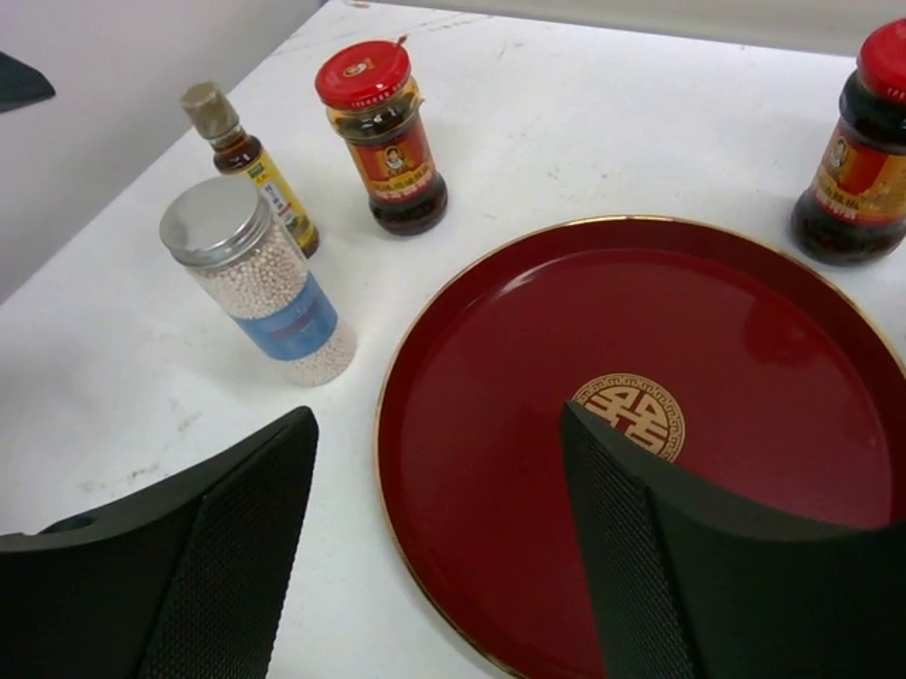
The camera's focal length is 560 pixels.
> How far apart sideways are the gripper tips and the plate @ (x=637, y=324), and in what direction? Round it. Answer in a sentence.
The horizontal offset in the image from the tool tip to the plate @ (x=637, y=324) is 5 inches right.
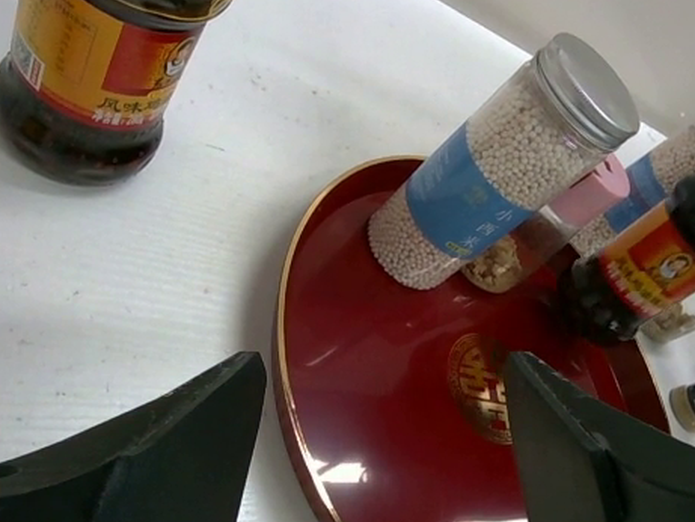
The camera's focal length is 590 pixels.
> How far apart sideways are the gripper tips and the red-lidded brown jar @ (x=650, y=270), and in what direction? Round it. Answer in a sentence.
The horizontal offset in the image from the tool tip to the red-lidded brown jar @ (x=650, y=270) is 6 inches right.
